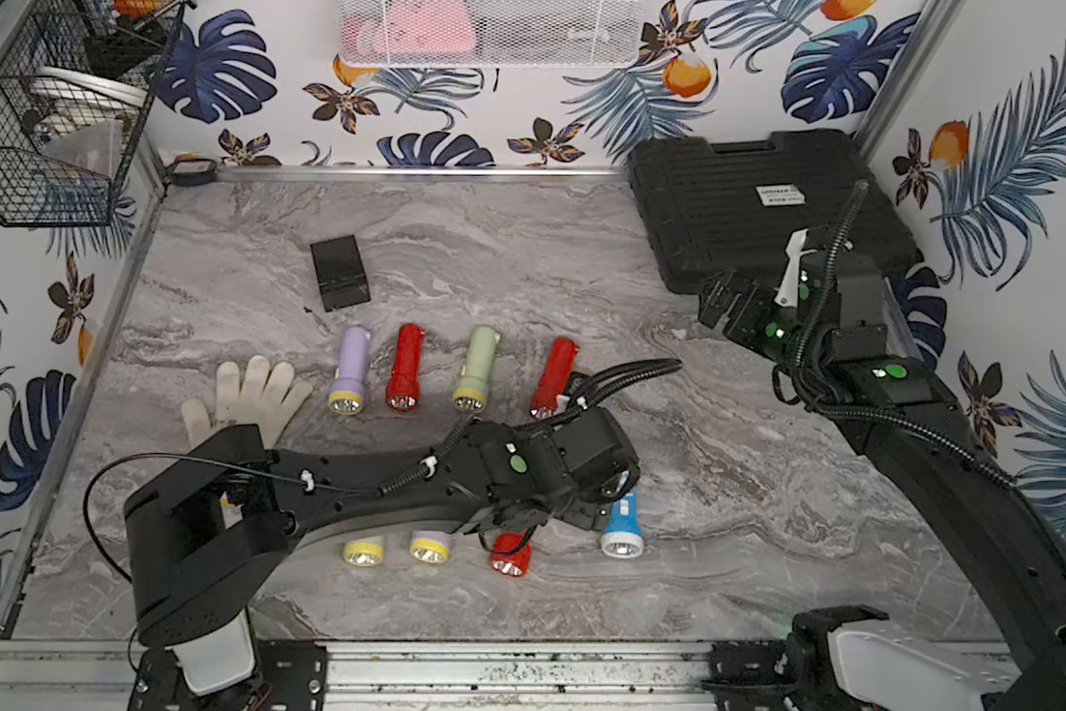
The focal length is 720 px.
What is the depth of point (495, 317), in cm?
106.2
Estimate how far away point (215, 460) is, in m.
0.467
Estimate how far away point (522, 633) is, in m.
0.800
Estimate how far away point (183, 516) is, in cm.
47.2
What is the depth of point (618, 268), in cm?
112.9
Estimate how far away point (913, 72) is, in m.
1.065
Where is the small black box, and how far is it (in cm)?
(338, 263), 107.4 cm
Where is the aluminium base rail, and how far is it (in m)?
(432, 691), 0.773 m
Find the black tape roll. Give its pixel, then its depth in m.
(186, 169), 1.232 m
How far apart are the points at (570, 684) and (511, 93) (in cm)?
81.9
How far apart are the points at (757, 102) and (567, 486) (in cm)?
81.2
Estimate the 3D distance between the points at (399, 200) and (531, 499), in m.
0.711
